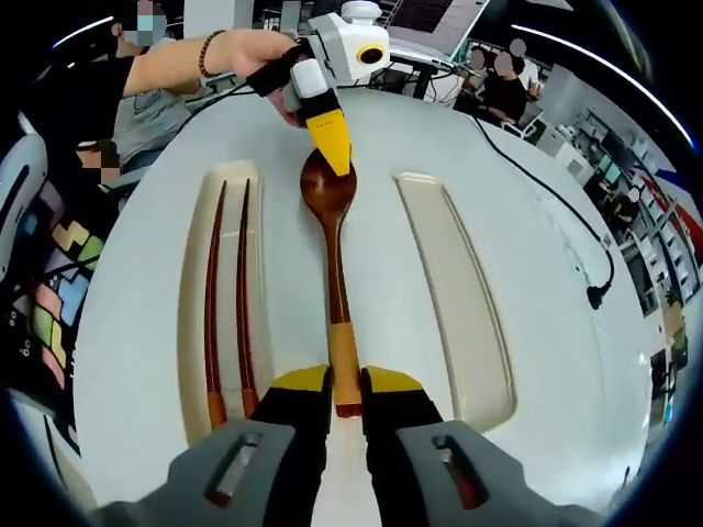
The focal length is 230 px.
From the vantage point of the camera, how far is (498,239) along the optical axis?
202 millimetres

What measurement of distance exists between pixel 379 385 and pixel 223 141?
11.81 inches

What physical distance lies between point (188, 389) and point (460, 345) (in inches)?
6.70

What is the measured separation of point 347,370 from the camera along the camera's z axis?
114 millimetres

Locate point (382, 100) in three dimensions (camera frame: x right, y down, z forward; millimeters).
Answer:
(68, -324, 380)

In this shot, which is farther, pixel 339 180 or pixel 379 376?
pixel 339 180

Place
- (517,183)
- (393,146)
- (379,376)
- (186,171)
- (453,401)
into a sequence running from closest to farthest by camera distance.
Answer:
(379,376)
(453,401)
(186,171)
(393,146)
(517,183)

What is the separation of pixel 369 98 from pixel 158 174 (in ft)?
1.289

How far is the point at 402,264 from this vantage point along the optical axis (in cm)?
16.7

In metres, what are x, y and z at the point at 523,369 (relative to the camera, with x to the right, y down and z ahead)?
(0.138, 0.086, 0.130)

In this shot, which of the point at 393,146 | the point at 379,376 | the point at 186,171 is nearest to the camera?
the point at 379,376

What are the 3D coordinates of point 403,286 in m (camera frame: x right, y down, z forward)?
(0.038, 0.017, 0.156)

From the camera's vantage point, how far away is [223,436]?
4.5 centimetres

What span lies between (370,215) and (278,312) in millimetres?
107

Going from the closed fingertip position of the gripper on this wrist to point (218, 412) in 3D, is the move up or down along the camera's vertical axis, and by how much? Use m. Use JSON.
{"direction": "down", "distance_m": 0.025}

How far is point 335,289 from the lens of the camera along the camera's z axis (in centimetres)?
13.8

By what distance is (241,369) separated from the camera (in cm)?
10.9

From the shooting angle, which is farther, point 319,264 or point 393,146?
point 393,146

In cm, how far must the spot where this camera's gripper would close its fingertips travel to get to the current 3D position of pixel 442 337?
5.2

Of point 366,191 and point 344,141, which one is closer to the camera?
point 344,141

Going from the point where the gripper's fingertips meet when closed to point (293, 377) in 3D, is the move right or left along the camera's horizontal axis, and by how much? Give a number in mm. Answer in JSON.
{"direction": "left", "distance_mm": 35}

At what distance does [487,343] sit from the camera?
5.50 inches

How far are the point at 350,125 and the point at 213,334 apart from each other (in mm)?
297

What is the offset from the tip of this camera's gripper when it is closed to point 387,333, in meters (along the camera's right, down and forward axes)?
(0.012, -0.011, 0.009)

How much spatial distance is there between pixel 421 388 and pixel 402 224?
13.8 cm

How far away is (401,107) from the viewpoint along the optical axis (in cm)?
37.4

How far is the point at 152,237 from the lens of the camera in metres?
0.144
